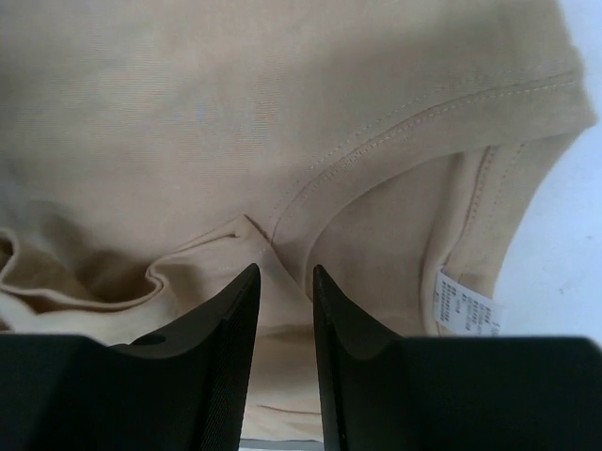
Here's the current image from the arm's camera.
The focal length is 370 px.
Prompt: Depth of the small white care label at 466,303 from the viewer (millimeters)?
Response: 157

Prompt: Depth of the spot at 298,313 from the viewer (millimeters)?
Response: 183

Prompt: Depth of the spot at 495,46 from the viewer (millimeters)?
Response: 110

Prompt: Depth of the spot at 240,19 from the viewer (millimeters)?
Response: 114

Prompt: Depth of the spot at 524,20 from the viewer (millimeters)?
Response: 105

Prompt: Depth of the spot at 342,336 from the viewer (millimeters)?
Response: 78

